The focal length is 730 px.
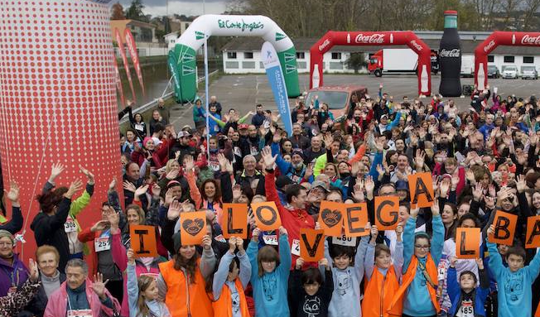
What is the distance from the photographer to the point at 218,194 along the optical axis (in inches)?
341

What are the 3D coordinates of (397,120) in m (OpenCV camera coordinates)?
(3.49, -1.05, 19.80)

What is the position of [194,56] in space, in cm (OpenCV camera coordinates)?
(-192, -264, 1966)

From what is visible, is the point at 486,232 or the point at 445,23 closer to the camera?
the point at 486,232

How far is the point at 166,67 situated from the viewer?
6436cm

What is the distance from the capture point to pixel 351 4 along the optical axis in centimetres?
7297

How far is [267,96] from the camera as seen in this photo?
44612mm

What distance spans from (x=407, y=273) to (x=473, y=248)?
25.0 inches

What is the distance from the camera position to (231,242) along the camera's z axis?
645 cm

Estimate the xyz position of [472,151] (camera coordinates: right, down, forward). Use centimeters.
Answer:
(353, -14, 1239)

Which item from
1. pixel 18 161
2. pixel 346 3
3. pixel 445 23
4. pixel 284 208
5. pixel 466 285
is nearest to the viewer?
pixel 466 285

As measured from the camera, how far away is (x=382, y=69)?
2297 inches

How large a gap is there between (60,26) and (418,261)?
557cm

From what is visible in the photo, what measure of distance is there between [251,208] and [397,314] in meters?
1.65

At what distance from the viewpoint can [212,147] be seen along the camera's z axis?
1410 centimetres

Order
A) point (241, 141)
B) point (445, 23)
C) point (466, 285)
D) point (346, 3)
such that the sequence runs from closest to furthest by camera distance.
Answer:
1. point (466, 285)
2. point (241, 141)
3. point (445, 23)
4. point (346, 3)

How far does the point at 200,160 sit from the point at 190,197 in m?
2.84

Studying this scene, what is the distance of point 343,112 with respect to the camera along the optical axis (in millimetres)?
24635

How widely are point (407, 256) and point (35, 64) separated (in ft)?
18.0

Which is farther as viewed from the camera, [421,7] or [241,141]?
[421,7]

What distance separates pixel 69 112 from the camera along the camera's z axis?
9723 millimetres

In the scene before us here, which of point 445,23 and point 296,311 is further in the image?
point 445,23

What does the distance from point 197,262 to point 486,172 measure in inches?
174
